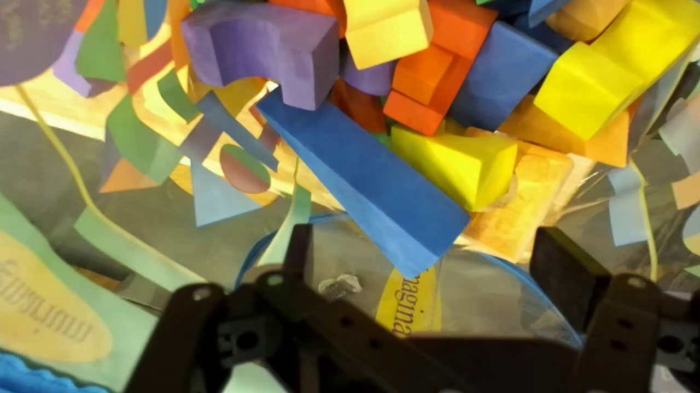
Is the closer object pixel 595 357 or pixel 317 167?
pixel 595 357

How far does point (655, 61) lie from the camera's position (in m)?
0.20

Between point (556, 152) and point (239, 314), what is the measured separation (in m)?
0.21

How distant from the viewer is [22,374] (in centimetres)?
15.1

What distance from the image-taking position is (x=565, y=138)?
0.24m

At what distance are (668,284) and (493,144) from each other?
0.11 meters

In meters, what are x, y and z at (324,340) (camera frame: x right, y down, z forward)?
(-0.005, 0.031, 0.085)

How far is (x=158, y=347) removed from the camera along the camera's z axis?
87 millimetres

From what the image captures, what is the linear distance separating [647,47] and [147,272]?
0.894 ft

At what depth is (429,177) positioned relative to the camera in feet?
0.84

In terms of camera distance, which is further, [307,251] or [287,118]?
[287,118]

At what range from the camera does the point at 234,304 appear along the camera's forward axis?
110 millimetres

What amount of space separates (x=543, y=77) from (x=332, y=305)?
0.18 metres

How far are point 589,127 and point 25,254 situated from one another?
9.98 inches

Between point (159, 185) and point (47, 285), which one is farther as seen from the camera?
point (159, 185)

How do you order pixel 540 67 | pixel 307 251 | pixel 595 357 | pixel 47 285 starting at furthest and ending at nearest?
pixel 540 67 > pixel 47 285 > pixel 307 251 > pixel 595 357

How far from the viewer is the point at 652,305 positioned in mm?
104

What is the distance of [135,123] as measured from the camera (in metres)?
0.20

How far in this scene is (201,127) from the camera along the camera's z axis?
23.4cm

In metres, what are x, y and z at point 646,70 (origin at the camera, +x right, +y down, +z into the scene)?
(0.147, -0.063, 0.199)

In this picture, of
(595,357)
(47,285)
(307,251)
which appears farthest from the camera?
(47,285)

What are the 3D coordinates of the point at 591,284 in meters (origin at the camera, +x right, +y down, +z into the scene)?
(0.075, 0.027, 0.124)
